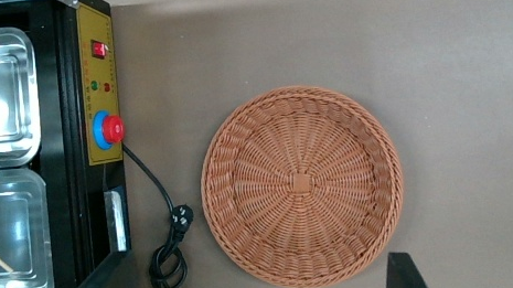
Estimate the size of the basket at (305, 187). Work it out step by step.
Real size ≈ 29.1 cm
Edges: (302, 86), (302, 287)
Size in the image = 287 - 86 = 201 px
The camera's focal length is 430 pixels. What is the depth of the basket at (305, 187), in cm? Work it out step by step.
Depth = focal length * real size / size in the image = 430 * 29.1 / 201 = 62.3 cm
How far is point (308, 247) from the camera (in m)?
0.66
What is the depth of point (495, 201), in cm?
65.0
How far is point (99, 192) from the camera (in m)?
0.60
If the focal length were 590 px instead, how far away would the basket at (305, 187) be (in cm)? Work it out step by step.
Depth = focal length * real size / size in the image = 590 * 29.1 / 201 = 85.4 cm
